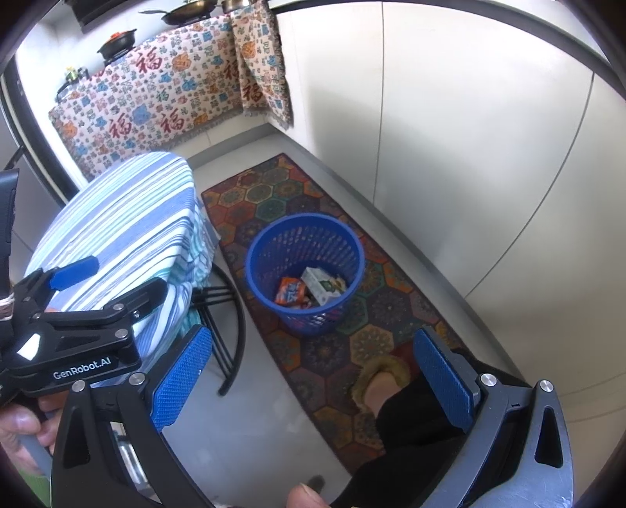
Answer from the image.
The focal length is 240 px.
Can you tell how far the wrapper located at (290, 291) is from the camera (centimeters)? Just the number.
67.4

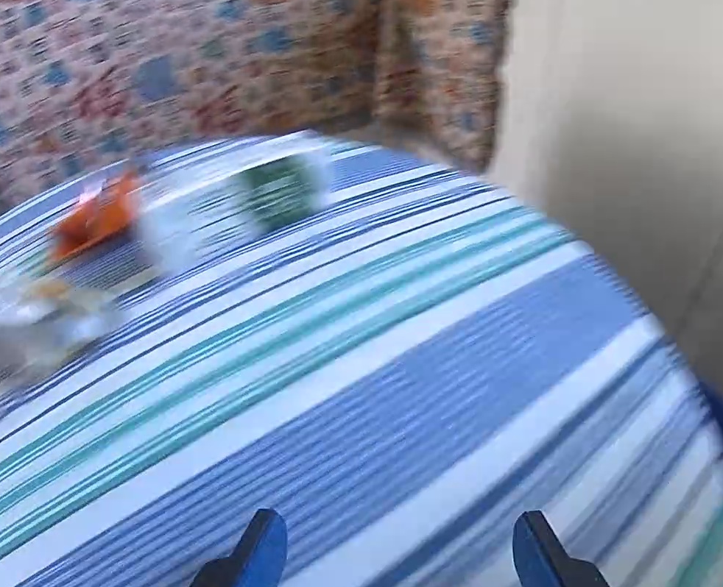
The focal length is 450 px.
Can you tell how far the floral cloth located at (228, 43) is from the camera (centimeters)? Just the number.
81.1

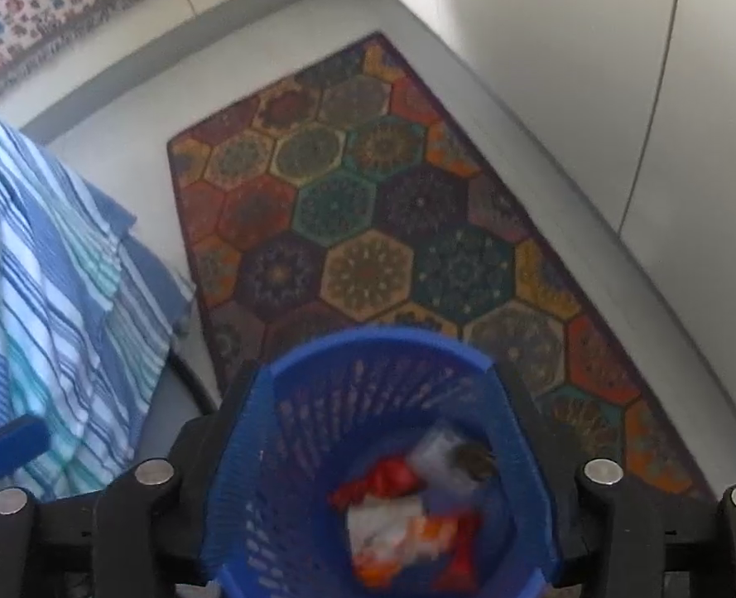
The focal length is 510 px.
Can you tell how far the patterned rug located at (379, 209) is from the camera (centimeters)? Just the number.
71.5

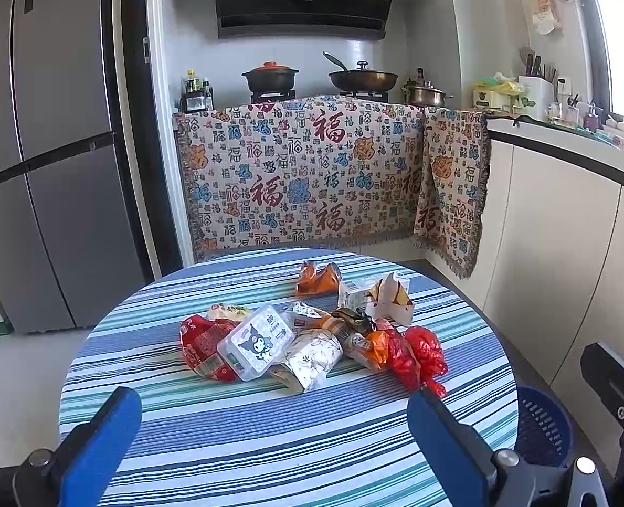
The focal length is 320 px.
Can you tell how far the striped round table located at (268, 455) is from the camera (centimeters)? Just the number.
26.9

